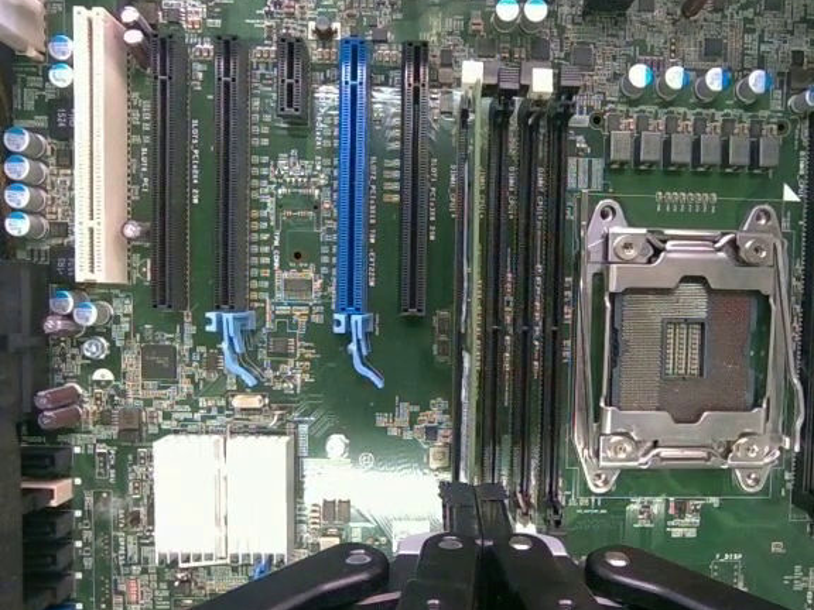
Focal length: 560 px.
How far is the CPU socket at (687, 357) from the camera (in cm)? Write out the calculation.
Actual size ≈ 8.4 cm
Edge pixels: (687, 230), (687, 468)
Size in the image = 468 − 230 = 238 px
Depth = focal length × actual size / size in the image = 560 × 8.4 / 238 = 19.8 cm
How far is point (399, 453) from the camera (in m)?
0.196
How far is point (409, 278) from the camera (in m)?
0.191
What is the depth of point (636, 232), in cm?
19.2
